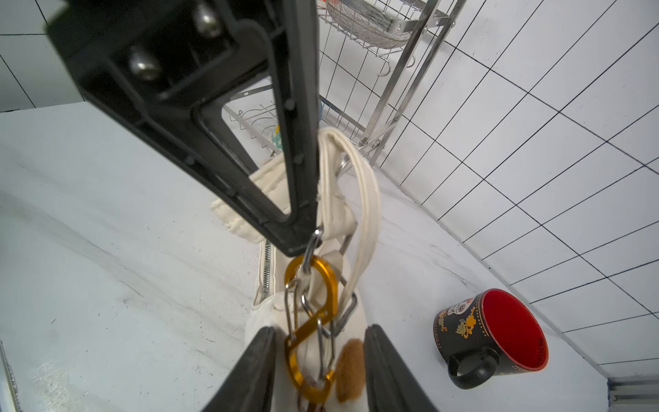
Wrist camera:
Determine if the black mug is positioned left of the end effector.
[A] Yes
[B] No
[B] No
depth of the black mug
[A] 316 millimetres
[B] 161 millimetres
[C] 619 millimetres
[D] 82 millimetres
[A] 316 millimetres
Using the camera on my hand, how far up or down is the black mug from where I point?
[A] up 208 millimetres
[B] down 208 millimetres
[B] down 208 millimetres
